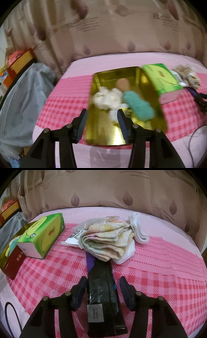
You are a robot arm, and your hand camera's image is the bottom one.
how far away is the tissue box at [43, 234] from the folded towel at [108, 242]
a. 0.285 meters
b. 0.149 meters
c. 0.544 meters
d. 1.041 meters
b

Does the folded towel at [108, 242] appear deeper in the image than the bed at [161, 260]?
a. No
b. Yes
a

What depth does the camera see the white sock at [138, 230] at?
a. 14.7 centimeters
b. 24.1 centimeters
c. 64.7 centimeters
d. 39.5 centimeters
a

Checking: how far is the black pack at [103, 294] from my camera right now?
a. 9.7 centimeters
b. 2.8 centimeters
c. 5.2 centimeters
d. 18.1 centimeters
a

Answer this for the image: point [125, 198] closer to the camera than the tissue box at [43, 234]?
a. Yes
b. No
b

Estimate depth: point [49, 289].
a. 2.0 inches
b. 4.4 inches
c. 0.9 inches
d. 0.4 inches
b

